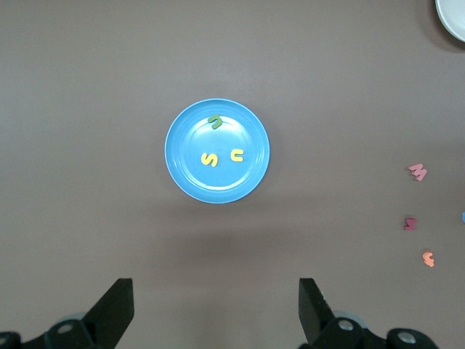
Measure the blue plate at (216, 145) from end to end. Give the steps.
True size ≈ 19.6 cm
Endpoints: (217, 99), (217, 203)
Apparent size = 203 - 99 = 104 px
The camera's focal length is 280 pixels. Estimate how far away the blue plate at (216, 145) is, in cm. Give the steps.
Depth = focal length · true size / apparent size = 280 · 19.6 / 104 = 52.8 cm
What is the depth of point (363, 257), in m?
0.586
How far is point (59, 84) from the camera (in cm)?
53.5
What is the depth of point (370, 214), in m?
0.574
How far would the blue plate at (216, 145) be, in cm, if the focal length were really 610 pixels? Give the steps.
Depth = focal length · true size / apparent size = 610 · 19.6 / 104 = 115.0 cm
